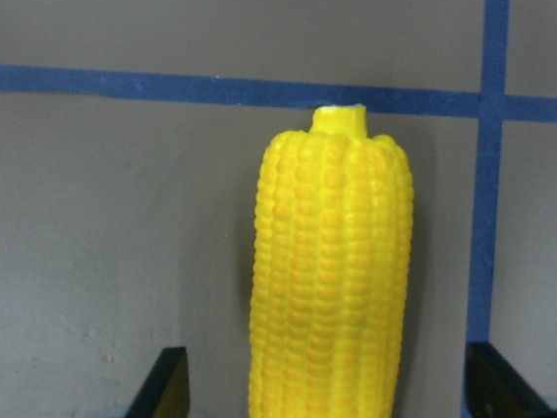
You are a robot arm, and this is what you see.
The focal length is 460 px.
The sideways correction needed to align the end effector with the corn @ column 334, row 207 is 1 mm right.
